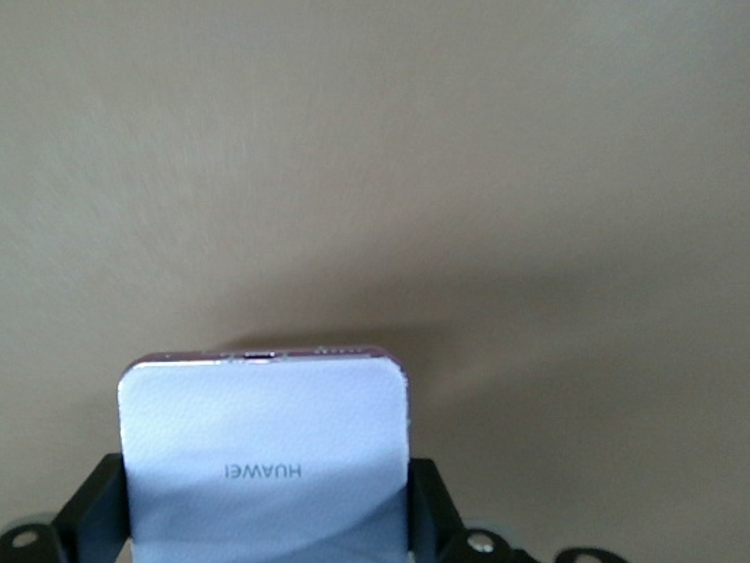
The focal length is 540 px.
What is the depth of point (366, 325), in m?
0.193
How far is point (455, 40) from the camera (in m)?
0.186
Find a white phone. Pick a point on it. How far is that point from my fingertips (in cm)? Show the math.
Where the fingertips would meet: at (274, 477), depth ≈ 16.4 cm
White phone: at (268, 456), depth ≈ 13.9 cm
Ahead = object depth − fingertip depth = 13.9 − 16.4 = -2.5 cm
Right of the fingertips ≈ 0.0 cm
Down from the fingertips ≈ -1.4 cm
Total distance = √(ahead² + right² + down²) = √((-2.5)² + 0.0² + (-1.4)²) = 2.9 cm
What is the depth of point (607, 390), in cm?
19.5
